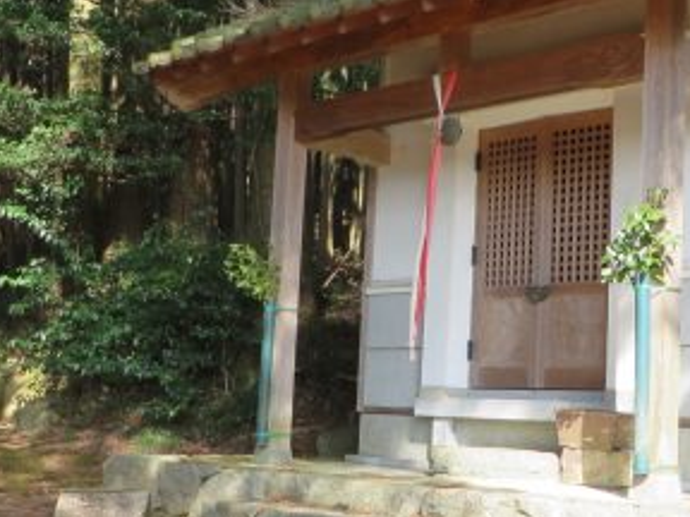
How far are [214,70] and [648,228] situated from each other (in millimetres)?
3396

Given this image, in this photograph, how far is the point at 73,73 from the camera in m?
12.8

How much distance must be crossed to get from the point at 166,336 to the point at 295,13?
573 centimetres

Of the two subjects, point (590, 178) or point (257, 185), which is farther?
point (257, 185)

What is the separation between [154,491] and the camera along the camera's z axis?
6.85 metres

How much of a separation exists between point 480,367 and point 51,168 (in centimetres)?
656

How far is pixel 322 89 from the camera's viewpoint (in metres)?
13.5

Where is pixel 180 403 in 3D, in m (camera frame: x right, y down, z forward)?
(-1.63, 1.45, 11.45)

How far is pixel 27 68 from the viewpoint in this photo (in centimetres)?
1792

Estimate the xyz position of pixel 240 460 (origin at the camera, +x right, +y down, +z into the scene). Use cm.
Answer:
(-65, 128, 723)

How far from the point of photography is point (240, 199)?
1490 cm

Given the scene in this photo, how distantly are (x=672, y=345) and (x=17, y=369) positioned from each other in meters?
10.1

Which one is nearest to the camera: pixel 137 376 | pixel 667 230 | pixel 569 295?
pixel 667 230

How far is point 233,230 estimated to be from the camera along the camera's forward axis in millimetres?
15211

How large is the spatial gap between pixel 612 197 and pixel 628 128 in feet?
1.42

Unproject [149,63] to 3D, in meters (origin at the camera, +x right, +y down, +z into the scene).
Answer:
(-1.26, -1.26, 7.49)

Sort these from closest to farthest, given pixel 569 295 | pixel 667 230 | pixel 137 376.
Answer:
1. pixel 667 230
2. pixel 569 295
3. pixel 137 376

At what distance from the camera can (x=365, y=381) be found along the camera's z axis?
8.20 m

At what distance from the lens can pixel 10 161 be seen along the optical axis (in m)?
12.1

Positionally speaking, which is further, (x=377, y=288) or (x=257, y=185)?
(x=257, y=185)

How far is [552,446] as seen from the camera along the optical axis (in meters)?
6.92

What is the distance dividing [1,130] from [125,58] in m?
1.59

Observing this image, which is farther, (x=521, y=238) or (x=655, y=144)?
(x=521, y=238)
